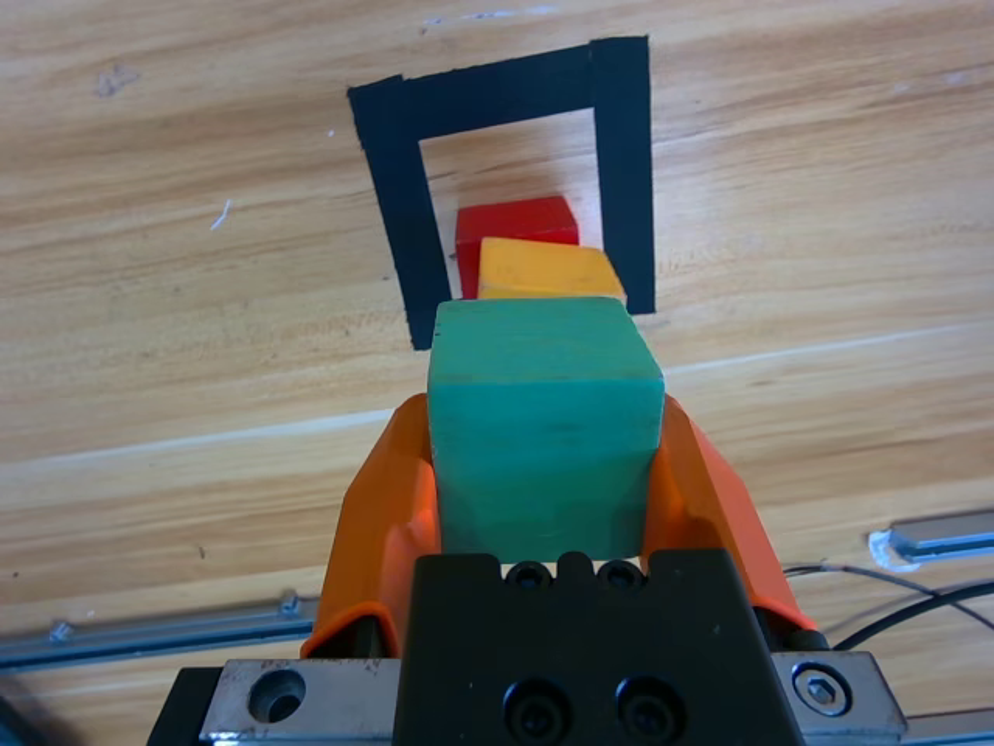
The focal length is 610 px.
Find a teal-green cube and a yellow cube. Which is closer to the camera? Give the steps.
Teal-green cube: pixel (544, 384), depth ≈ 10.6 cm
Yellow cube: pixel (516, 268), depth ≈ 17.4 cm
Depths: 10.6 < 17.4
Answer: teal-green cube
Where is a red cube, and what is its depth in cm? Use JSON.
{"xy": [544, 218], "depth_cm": 20.6}
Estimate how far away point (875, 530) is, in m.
0.320
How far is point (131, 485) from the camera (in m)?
0.294
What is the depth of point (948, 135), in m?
0.218
